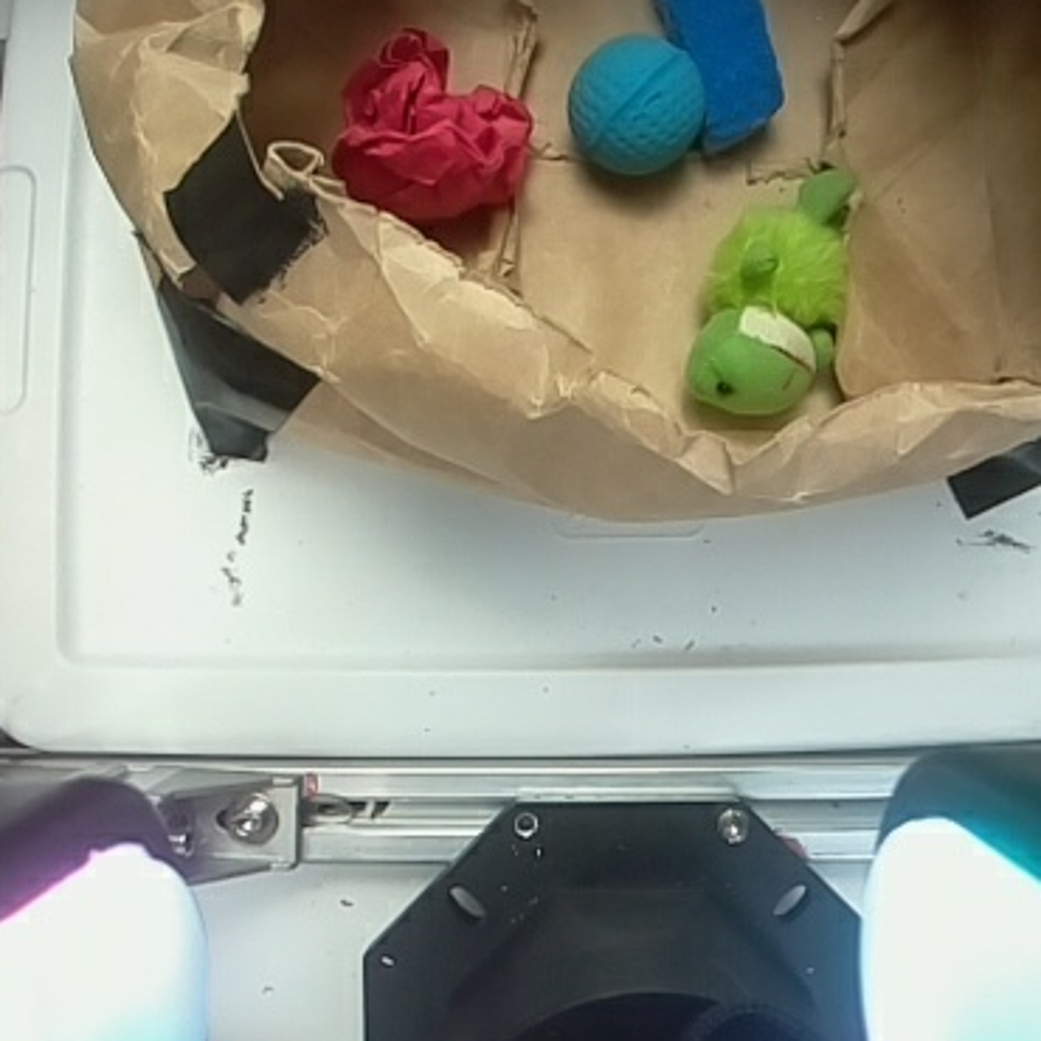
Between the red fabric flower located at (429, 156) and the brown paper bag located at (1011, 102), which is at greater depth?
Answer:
the brown paper bag
